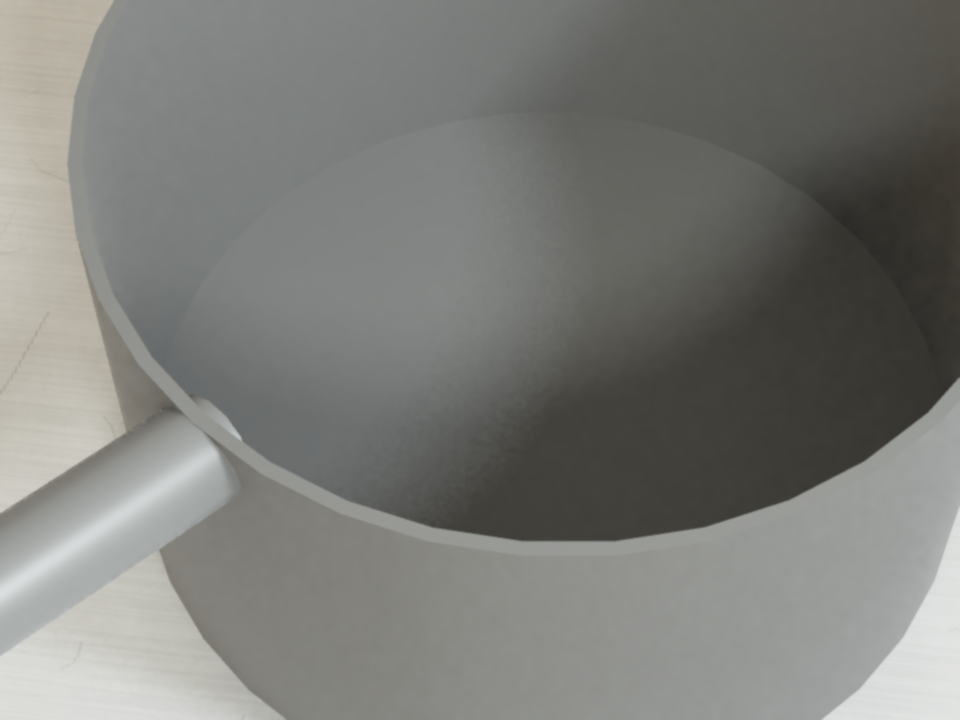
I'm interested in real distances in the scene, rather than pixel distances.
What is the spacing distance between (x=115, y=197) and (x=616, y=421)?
134 millimetres

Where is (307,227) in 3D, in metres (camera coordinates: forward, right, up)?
(0.682, -0.043, 0.033)

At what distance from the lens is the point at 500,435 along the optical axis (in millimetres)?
648

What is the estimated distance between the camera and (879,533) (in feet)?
1.776

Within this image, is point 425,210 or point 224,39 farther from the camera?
point 425,210

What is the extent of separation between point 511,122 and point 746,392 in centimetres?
9.9

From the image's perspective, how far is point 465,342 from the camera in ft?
2.173

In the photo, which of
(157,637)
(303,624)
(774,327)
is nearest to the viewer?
(303,624)

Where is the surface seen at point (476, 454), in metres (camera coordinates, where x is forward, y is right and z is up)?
(0.645, -0.001, -0.022)

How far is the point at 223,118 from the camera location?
644mm

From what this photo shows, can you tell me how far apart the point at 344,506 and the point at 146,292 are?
0.140 metres

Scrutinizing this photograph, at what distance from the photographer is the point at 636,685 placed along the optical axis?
551 mm

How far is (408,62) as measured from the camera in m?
0.676

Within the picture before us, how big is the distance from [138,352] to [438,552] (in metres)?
0.072

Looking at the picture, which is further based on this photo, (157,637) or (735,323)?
(735,323)

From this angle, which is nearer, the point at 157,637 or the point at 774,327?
the point at 157,637

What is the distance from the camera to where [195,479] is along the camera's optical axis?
1.689ft

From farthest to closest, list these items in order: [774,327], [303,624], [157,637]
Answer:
[774,327] > [157,637] > [303,624]

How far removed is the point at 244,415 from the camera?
2.136ft

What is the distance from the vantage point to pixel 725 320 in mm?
666

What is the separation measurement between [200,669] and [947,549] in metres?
0.174

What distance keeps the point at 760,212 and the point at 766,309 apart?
0.097 ft

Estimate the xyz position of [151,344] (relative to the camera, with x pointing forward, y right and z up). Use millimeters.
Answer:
(643, -77, 4)
